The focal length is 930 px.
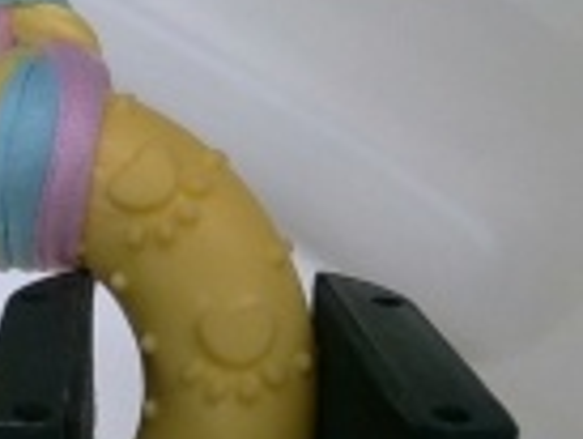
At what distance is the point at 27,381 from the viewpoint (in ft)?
0.246

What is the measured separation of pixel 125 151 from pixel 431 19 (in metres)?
0.162

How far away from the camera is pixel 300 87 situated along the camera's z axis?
0.894ft

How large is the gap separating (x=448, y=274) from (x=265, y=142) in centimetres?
6.3

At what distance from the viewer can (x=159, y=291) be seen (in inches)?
3.70

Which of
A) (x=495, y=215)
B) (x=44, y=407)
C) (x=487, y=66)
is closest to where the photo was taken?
(x=44, y=407)

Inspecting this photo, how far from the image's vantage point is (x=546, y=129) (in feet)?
0.801

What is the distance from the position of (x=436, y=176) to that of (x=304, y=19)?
0.186ft

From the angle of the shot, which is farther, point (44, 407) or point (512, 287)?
point (512, 287)

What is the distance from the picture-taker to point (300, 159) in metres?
0.271

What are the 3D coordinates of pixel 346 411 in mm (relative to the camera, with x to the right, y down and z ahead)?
(5, 18, 89)

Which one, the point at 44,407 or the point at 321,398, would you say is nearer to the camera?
the point at 44,407

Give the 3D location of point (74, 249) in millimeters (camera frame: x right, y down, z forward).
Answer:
(-23, 3, 96)

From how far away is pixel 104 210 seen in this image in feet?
0.309

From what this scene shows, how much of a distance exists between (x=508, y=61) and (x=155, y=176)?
0.161 meters

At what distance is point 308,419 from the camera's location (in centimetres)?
9.6

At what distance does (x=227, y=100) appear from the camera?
27.4 centimetres

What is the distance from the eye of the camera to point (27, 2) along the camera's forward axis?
109 millimetres

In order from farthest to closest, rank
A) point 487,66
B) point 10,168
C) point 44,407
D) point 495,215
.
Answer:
point 495,215, point 487,66, point 10,168, point 44,407

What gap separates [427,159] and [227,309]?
18.2 centimetres

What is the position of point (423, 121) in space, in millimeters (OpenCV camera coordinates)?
(34, -26, 265)

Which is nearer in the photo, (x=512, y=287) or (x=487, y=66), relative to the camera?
(x=487, y=66)
